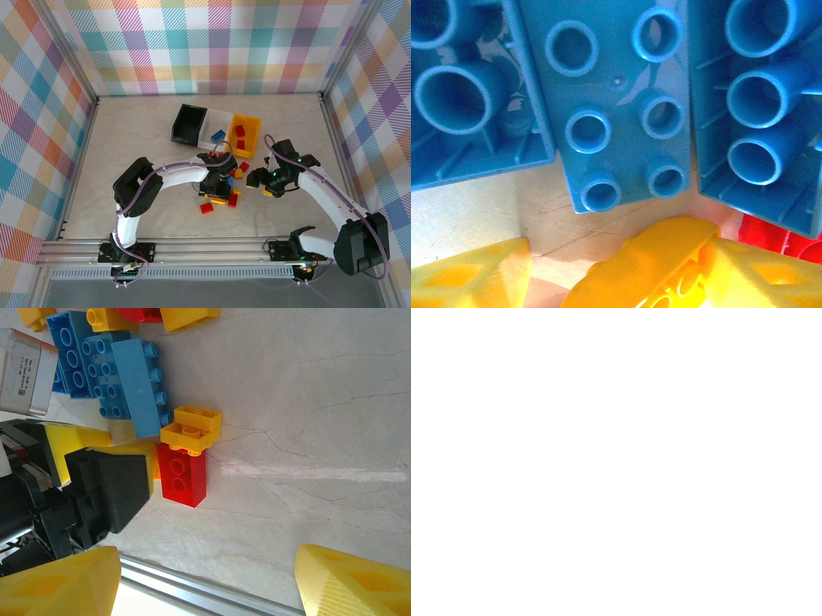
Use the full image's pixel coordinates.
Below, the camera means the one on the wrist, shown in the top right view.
The studded blue brick seen at 623,109 sits 6.0 centimeters from the gripper's fingertips.
